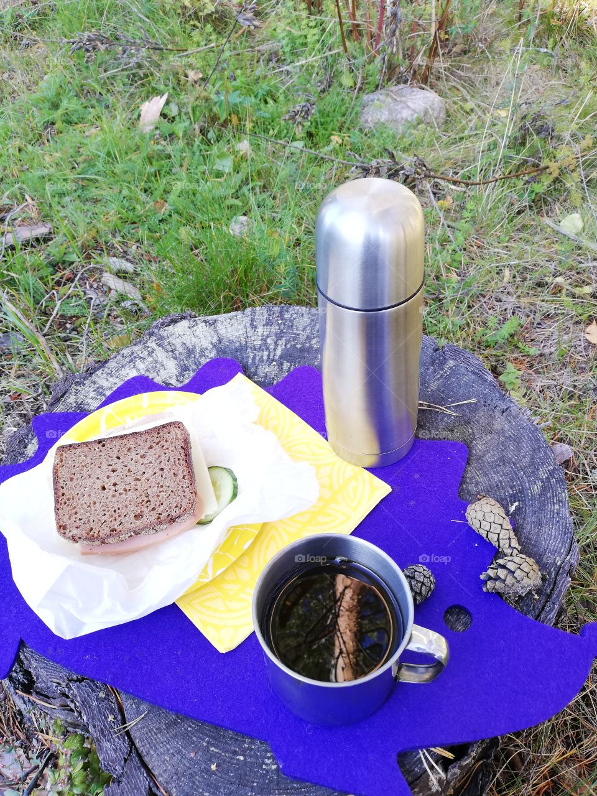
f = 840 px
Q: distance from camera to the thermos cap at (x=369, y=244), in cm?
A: 48.6 cm
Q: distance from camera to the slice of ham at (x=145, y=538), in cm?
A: 57.0 cm
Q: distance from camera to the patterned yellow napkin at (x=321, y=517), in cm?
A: 59.0 cm
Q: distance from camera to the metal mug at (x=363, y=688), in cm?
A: 45.9 cm
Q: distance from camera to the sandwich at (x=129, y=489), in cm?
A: 59.7 cm
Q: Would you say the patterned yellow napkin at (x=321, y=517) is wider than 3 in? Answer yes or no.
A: yes
